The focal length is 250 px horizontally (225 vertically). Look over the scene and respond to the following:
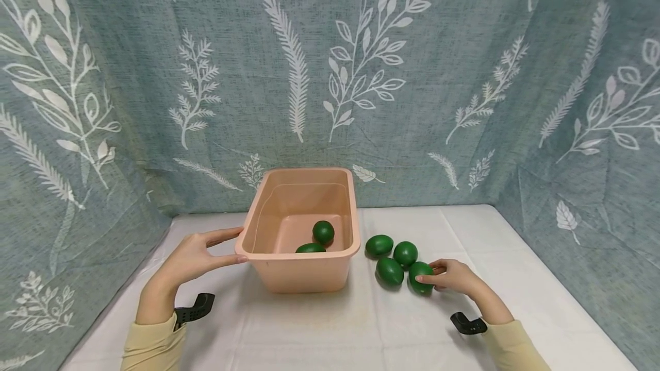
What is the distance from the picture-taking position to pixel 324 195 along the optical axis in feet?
2.443

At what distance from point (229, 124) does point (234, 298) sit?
420 millimetres

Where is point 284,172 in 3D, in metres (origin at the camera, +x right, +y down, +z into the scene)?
(-0.152, -0.037, 0.675)

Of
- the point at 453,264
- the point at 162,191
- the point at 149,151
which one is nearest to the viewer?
the point at 453,264

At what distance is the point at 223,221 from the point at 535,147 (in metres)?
0.880

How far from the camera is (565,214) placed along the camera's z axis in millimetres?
596

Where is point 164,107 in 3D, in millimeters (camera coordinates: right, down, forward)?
(-368, -178, 531)

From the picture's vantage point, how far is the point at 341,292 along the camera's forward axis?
1.858 feet

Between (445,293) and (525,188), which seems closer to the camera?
(445,293)

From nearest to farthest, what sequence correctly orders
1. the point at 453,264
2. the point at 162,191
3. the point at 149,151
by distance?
the point at 453,264
the point at 149,151
the point at 162,191

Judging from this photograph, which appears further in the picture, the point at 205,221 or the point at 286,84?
the point at 205,221

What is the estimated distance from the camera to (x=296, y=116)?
573 mm

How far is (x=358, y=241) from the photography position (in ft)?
1.609

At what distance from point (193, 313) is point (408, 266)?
1.425ft

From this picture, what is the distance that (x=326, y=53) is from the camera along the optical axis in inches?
19.37

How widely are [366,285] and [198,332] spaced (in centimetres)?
35.0

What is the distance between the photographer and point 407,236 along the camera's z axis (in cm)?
70.7

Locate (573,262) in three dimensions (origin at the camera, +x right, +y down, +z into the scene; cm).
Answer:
(51.8, 19.4, 56.9)

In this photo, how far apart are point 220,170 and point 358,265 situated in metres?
0.432

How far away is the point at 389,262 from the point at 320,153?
0.338 m

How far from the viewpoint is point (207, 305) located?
0.411m

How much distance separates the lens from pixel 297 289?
0.527 meters

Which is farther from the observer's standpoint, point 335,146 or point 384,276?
point 335,146
